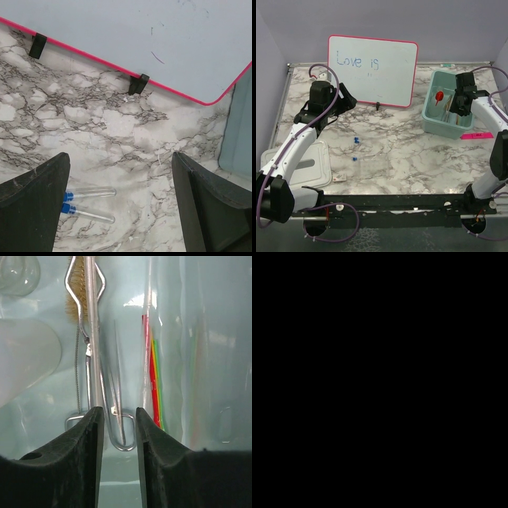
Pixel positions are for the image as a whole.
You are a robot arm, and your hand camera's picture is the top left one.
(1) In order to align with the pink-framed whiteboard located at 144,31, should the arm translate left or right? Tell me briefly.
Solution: Right for the pink-framed whiteboard located at 144,31.
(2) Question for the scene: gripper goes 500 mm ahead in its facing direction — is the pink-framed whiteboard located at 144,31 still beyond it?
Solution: No.
